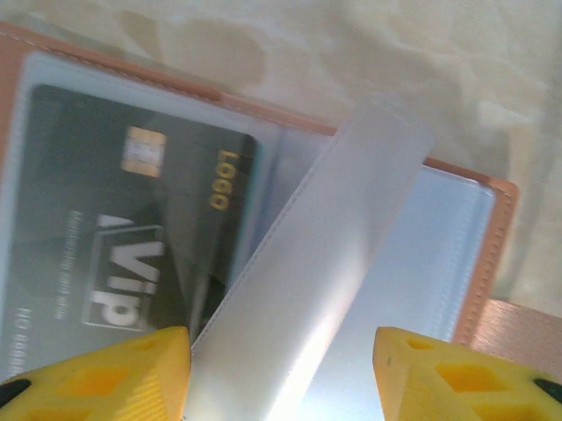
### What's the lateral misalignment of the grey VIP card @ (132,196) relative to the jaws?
39 millimeters to the left.

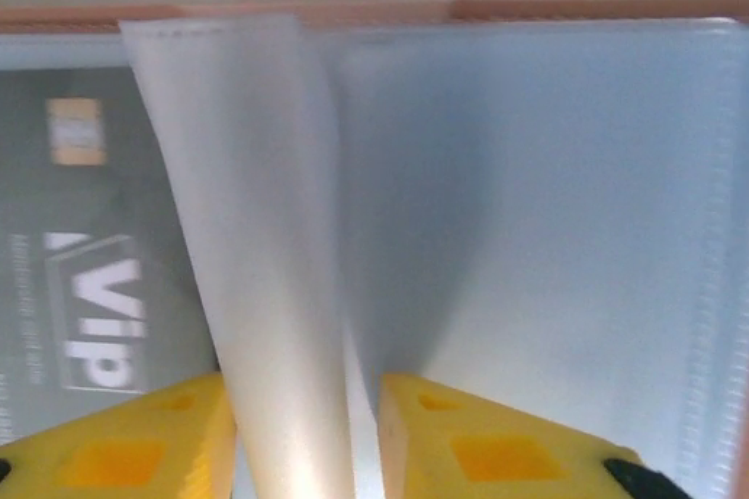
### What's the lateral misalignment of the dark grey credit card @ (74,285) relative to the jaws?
45 millimeters to the left.

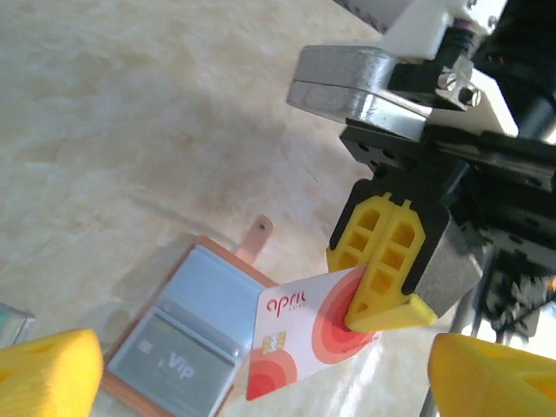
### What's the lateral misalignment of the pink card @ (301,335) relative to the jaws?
16 millimeters to the right.

